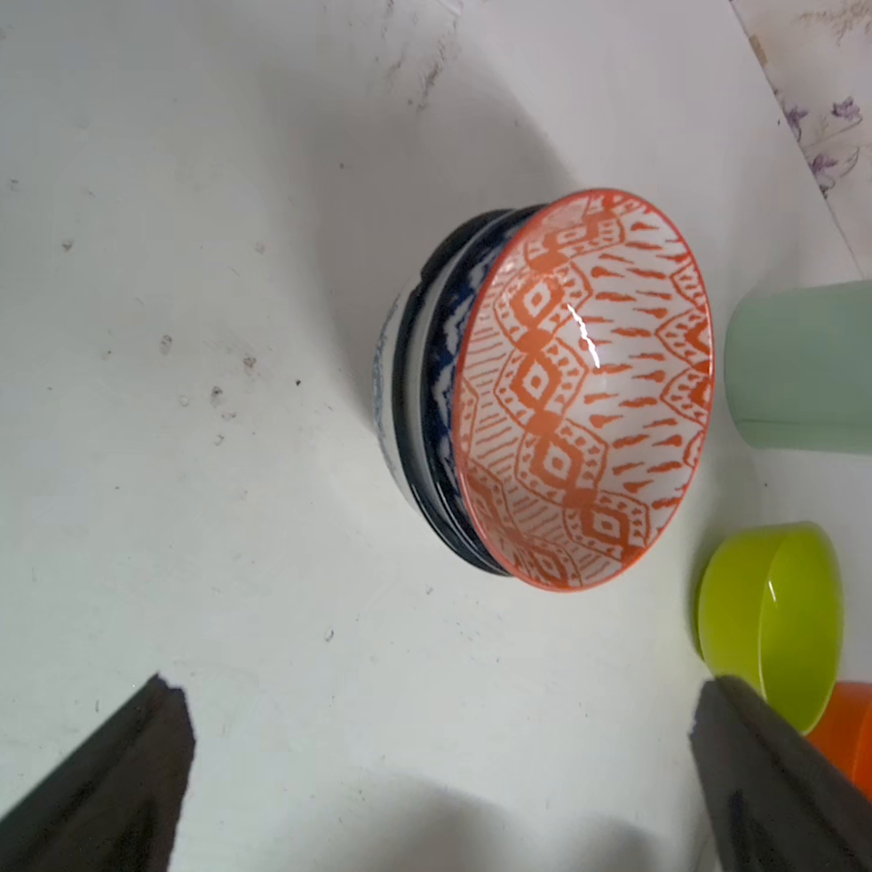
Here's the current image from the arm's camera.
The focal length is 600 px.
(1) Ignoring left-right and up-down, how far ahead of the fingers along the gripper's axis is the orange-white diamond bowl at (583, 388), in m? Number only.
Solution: 0.146
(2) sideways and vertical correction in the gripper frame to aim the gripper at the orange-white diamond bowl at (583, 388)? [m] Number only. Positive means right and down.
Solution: +0.054, +0.026
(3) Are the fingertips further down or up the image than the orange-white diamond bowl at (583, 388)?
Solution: down
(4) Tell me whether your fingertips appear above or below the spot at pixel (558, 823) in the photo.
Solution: above
